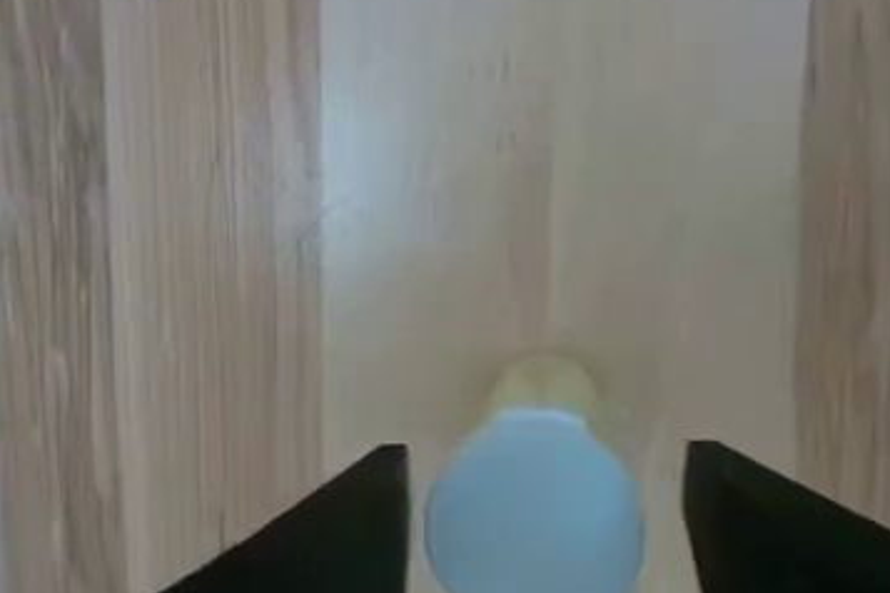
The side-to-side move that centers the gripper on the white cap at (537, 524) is 0.3 cm left.
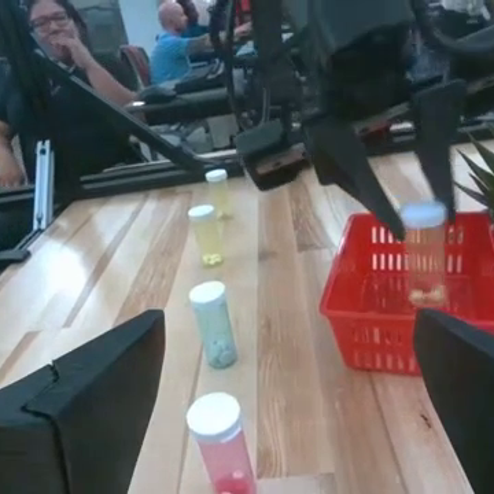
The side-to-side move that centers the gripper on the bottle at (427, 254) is 9.1 cm right.
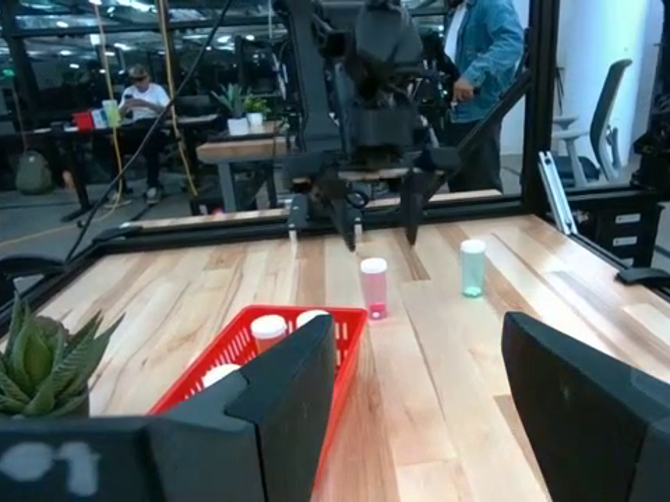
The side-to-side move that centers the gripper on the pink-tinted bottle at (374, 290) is 1.9 cm left.
